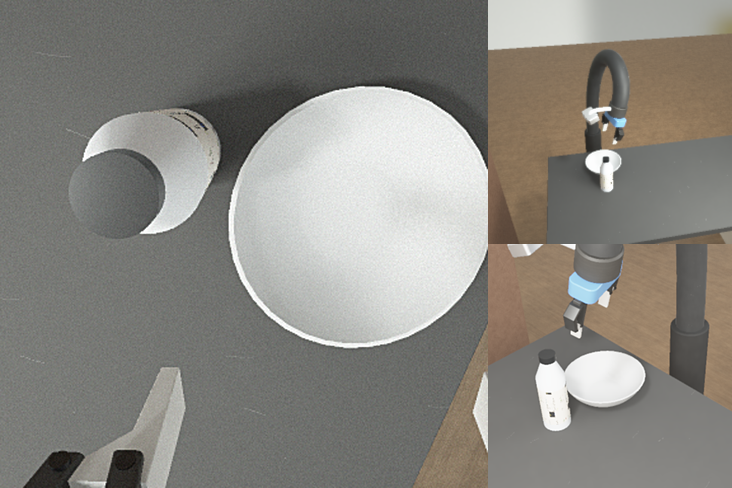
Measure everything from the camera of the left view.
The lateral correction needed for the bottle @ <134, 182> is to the left.
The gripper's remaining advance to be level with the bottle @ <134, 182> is 5.1 cm.
